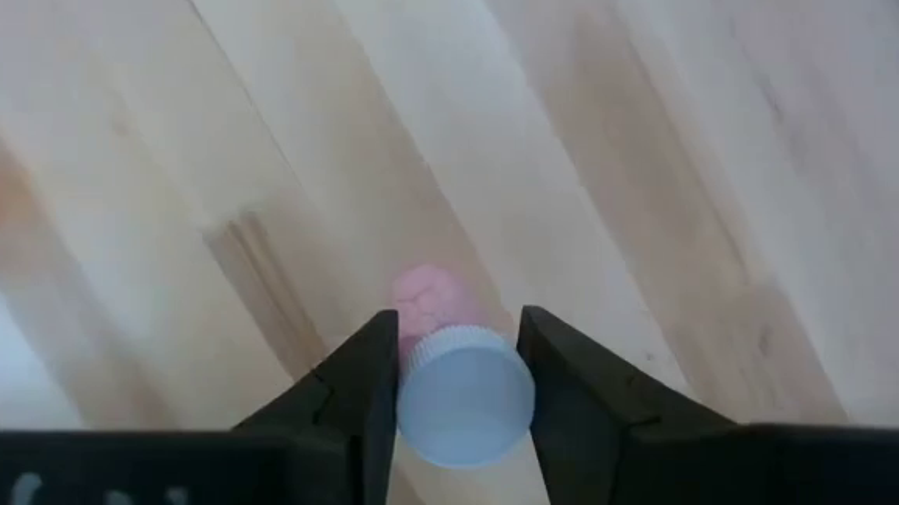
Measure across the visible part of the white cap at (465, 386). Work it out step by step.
Actual size ≈ 2.9 cm
Edge pixels: (465, 325), (465, 466)
Size in pixels = 466 - 325 = 141 px
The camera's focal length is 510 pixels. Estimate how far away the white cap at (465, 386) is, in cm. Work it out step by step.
Distance from the camera = focal length * actual size / size in pixels = 510 * 2.9 / 141 = 10.5 cm
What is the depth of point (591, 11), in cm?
16.9
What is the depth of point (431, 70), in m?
0.177
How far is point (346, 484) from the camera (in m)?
0.065
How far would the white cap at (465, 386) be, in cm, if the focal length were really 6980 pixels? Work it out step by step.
Distance from the camera = focal length * actual size / size in pixels = 6980 * 2.9 / 141 = 143.6 cm
